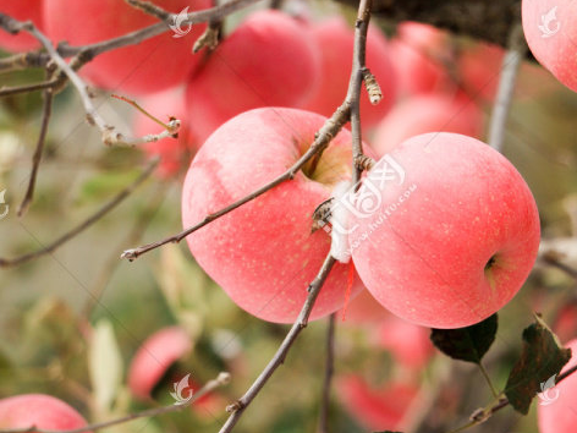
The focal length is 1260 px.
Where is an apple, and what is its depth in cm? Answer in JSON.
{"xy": [269, 222], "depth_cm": 47.5}
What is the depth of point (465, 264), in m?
0.45
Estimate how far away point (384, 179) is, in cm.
44.3
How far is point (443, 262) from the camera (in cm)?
44.3
